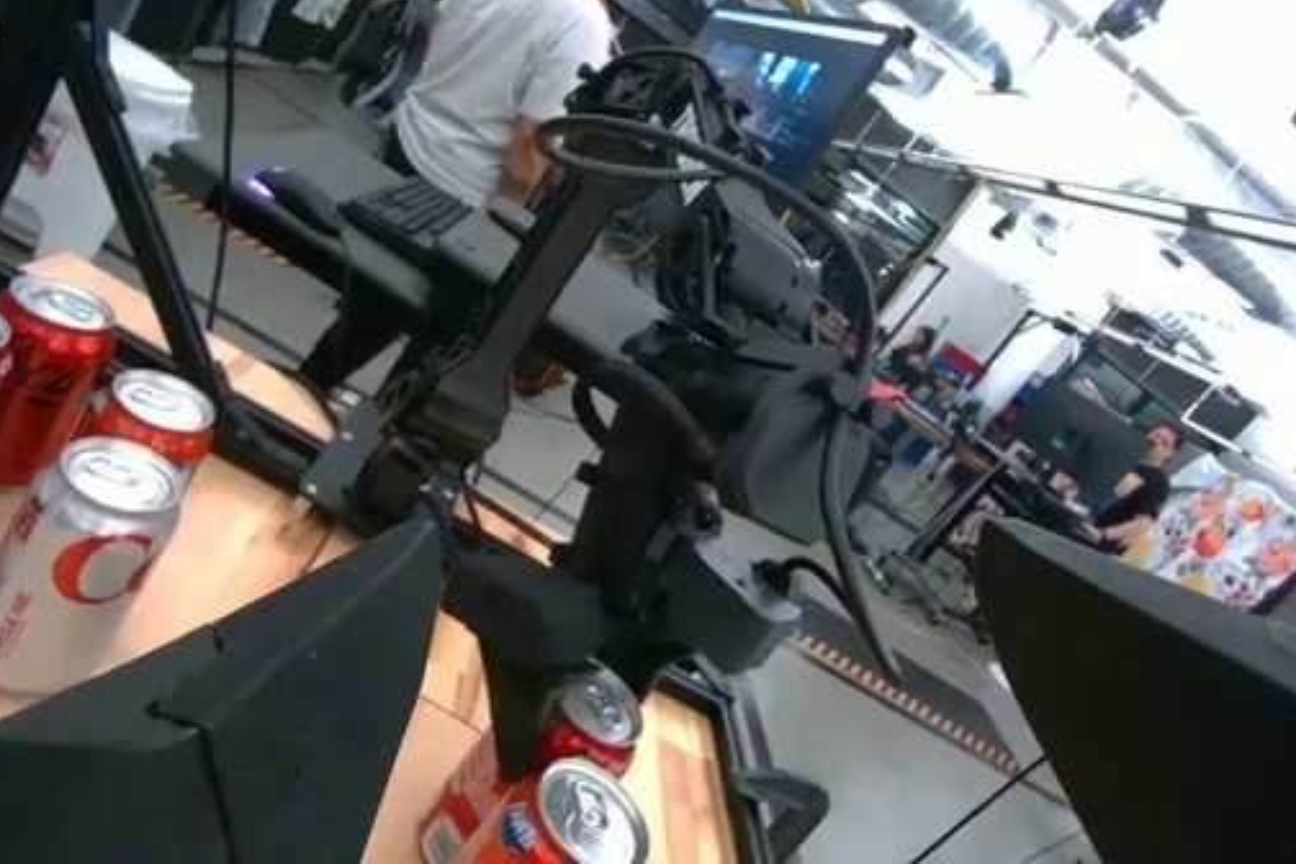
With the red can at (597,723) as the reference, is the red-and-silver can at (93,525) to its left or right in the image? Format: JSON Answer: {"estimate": "left"}
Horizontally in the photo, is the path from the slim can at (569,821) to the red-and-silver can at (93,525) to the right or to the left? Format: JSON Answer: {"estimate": "left"}
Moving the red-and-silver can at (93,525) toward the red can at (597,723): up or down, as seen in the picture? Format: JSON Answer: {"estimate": "down"}
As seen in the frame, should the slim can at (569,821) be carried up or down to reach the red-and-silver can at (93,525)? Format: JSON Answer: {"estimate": "up"}
